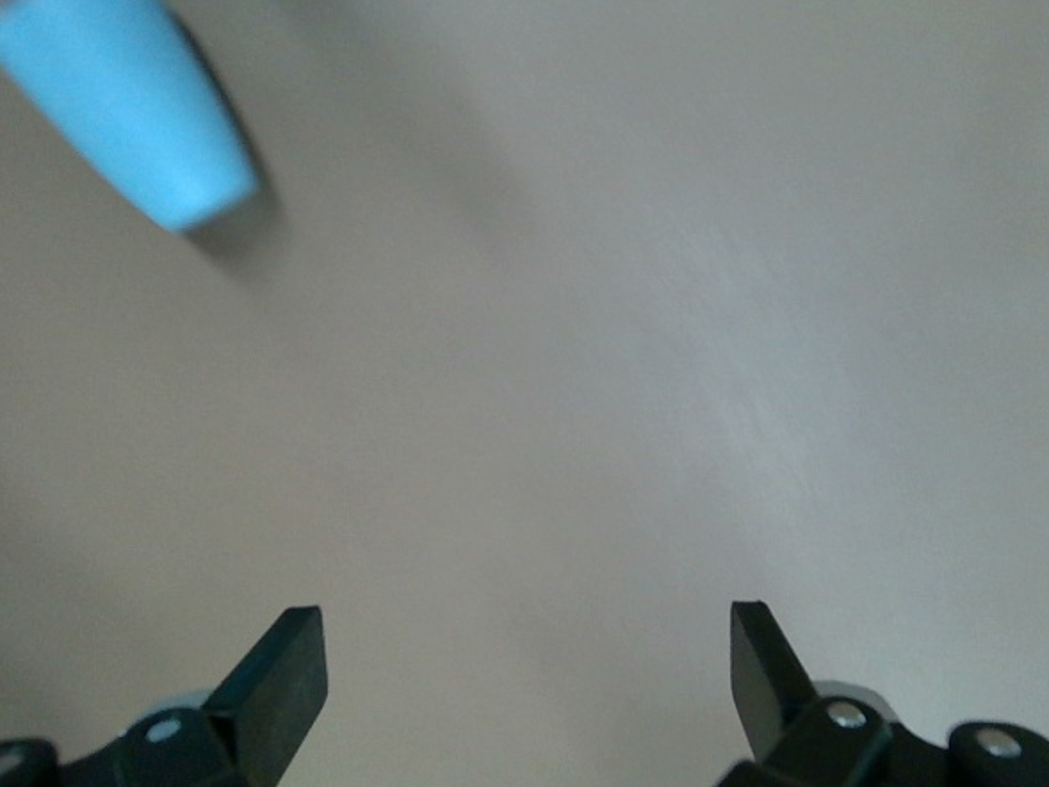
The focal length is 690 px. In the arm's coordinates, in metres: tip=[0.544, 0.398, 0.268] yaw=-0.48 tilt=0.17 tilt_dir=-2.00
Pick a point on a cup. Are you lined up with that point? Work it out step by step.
Cup: at (127, 95)
Going straight down, the gripper lands at: (547, 338)
Offset right in the picture ≈ -0.191 m
Offset up in the picture ≈ 0.135 m
Picture right, in the arm's axes = (cos(yaw), sin(yaw)) = (cos(-0.48), sin(-0.48)) = (0.887, -0.462)
Picture up, in the arm's axes = (-sin(yaw), cos(yaw)) = (0.462, 0.887)
Move = offset right × picture right + offset up × picture up = -0.191 × (0.887, -0.462) + 0.135 × (0.462, 0.887) = (-0.107, 0.208) m
Target = tip + move = (0.544, 0.398) + (-0.107, 0.208) = (0.437, 0.606) m
Distance to move = √((-0.107)² + 0.208²) = 0.234 m
Lined up (within 0.02 m)? 0.234 ≥ 0.02, so no
